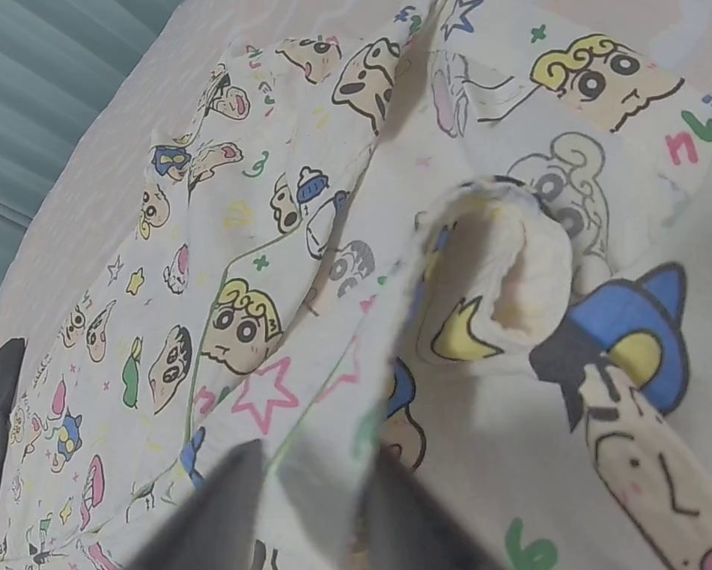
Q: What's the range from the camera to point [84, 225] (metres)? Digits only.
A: 0.486
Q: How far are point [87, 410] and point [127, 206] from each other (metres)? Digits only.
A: 0.228
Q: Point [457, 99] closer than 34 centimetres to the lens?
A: yes
